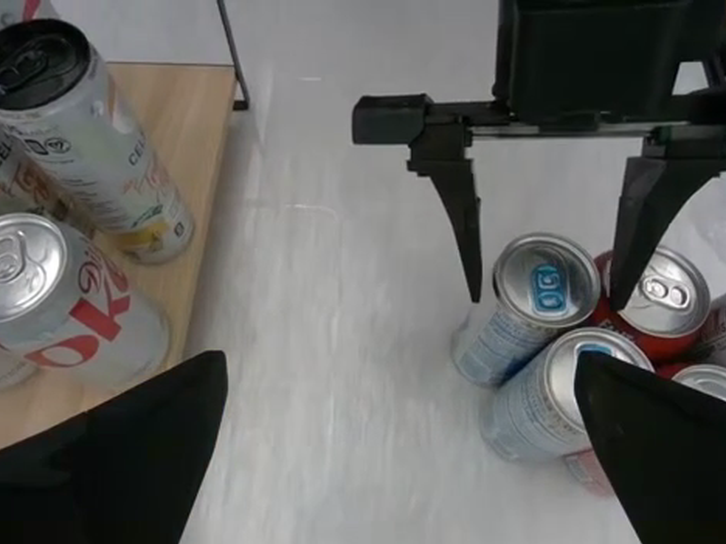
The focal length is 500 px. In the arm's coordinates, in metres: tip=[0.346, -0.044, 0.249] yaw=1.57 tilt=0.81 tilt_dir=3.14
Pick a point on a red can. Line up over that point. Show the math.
Red can: at (661, 318)
Going straight down, the gripper lands at: (368, 479)
Error right in the picture: about 0.144 m
Error up in the picture: about 0.062 m
Picture right, in the arm's axes = (cos(yaw), sin(yaw)) = (cos(1.57), sin(1.57)) = (0.001, 1.000)
Picture up, in the arm's axes = (-sin(yaw), cos(yaw)) = (-1.000, 0.001)
Move = error right * picture right + error up * picture up = 0.144 * (0.001, 1.000) + 0.062 * (-1.000, 0.001) = (-0.062, 0.144) m
Goal = tip + move = (0.346, -0.044) + (-0.062, 0.144) = (0.284, 0.100) m
Distance to move = sqrt((-0.062)^2 + 0.144^2) = 0.157 m
Lined up before the move (within 0.02 m)? 0.157 >= 0.02, so no
